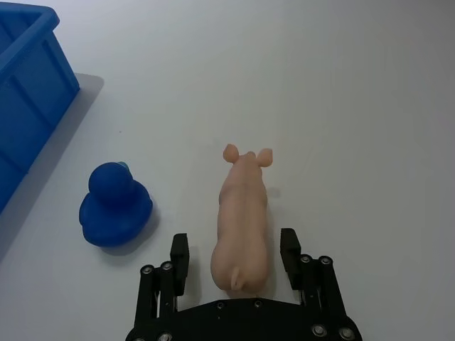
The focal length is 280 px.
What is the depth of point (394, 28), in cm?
34.3
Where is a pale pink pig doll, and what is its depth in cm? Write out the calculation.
Position in the image: (239, 266)
Opposite edges: (218, 216), (266, 221)
Apparent size = √((266 - 218)² + (221 - 216)²) = 48 px
Physical size ≈ 2.7 cm
Depth = focal length × physical size / apparent size = 280 × 2.7 / 48 = 15.8 cm
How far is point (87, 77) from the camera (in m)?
0.291
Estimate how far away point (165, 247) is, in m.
0.184
